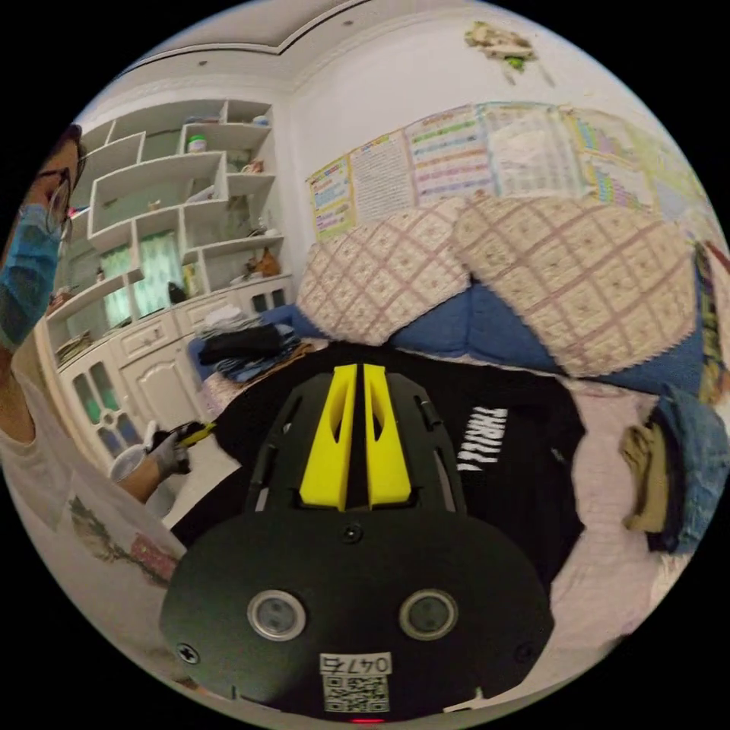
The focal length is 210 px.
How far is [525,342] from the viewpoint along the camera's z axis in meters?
0.601

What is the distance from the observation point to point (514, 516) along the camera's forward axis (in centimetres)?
25.5

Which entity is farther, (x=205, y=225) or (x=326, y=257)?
(x=205, y=225)

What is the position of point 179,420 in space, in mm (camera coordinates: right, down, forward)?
(-1451, 397, 1264)

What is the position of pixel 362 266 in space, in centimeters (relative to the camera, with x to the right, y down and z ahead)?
(-1.6, -51.8, 100.9)

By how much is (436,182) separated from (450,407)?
131.8cm

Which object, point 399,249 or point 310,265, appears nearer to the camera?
point 399,249

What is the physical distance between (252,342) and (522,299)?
1.110 metres

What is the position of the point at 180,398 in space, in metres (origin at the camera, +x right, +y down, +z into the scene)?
(-1.423, 0.227, 1.268)

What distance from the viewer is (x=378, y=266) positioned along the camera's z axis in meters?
0.949

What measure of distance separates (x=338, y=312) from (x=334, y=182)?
1.267m

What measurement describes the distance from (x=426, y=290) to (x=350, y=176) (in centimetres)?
129.3

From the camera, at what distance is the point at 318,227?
1646mm

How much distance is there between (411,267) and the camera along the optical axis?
0.853m

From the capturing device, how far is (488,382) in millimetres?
629

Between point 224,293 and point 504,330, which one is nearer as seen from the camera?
point 504,330

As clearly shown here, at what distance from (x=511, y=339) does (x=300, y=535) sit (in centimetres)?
80.5

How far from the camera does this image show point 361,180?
1224mm

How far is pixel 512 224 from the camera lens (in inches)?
22.58

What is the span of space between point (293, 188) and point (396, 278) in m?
1.630

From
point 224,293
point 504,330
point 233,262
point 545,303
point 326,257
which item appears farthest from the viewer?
point 233,262

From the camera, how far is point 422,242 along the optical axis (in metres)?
0.813

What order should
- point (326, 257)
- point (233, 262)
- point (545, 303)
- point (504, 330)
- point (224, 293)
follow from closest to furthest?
point (545, 303) → point (504, 330) → point (326, 257) → point (224, 293) → point (233, 262)
